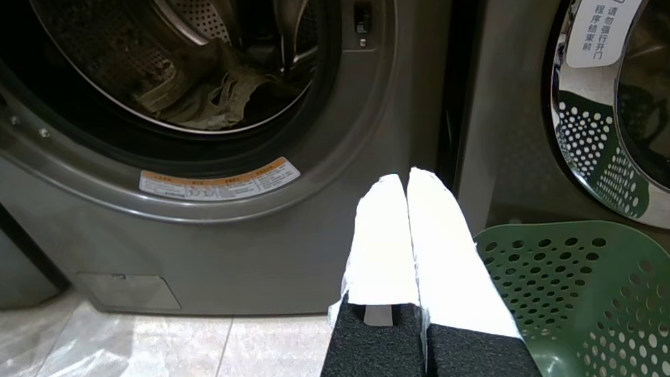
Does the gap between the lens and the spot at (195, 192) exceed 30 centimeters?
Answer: Yes
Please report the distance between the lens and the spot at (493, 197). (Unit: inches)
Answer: 23.8 inches
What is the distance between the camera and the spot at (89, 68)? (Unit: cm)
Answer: 70.3 centimeters
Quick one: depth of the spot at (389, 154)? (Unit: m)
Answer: 0.588 meters
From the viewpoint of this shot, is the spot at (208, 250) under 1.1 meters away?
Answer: Yes
